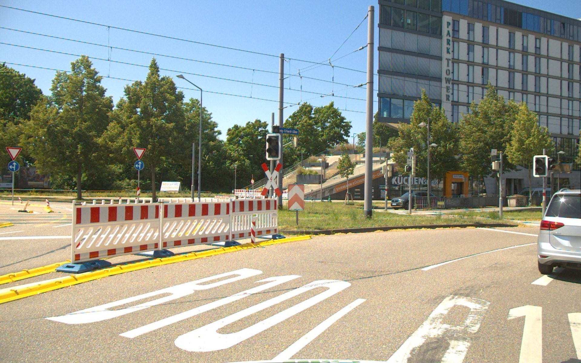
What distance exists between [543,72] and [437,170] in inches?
1535

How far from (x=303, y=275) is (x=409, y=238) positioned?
7114 mm

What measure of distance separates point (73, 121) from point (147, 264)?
135ft

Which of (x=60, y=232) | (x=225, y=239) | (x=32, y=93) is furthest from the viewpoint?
(x=32, y=93)

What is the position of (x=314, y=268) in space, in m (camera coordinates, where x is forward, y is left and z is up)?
(8.98, -0.36, -1.58)

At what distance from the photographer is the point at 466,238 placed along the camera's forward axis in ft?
50.5

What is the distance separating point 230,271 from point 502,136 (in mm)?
50093

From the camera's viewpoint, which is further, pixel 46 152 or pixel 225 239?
pixel 46 152

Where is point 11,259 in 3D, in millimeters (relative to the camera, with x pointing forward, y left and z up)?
(8662, 5037, -1375)

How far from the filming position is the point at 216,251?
33.6 ft

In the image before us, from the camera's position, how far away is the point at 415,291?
7.35 m

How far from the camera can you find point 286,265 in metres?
9.23

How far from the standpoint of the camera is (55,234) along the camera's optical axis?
12.5m

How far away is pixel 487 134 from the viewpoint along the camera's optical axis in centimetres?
5438

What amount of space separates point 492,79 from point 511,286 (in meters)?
70.5

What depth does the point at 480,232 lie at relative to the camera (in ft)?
57.9

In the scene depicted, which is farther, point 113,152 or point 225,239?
point 113,152

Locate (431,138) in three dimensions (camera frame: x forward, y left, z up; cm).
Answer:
(4861, -1350, 378)

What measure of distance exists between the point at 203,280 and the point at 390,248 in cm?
603

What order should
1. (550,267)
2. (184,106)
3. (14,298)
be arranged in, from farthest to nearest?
(184,106) > (550,267) > (14,298)

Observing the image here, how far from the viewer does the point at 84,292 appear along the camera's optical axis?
20.8 ft

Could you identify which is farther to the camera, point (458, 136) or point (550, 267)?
point (458, 136)

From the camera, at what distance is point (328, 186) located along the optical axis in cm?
6340
